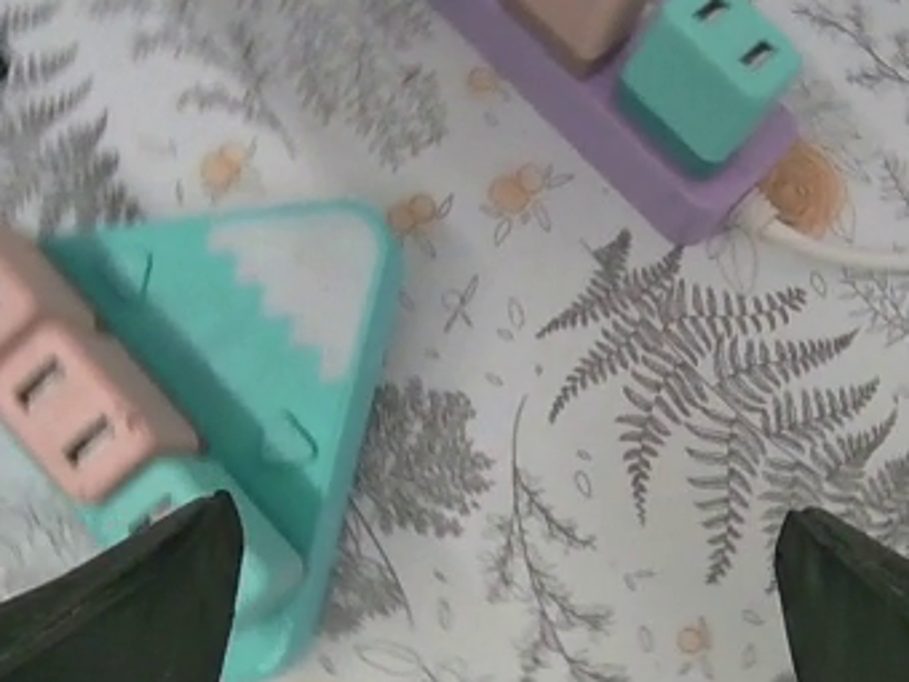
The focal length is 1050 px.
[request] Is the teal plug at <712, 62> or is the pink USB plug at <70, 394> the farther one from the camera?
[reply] the teal plug
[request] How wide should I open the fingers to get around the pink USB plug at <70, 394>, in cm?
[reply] 4.1 centimetres
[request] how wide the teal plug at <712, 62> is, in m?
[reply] 0.049 metres
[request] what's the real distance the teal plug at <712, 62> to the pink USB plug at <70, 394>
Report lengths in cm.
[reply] 18.6 centimetres
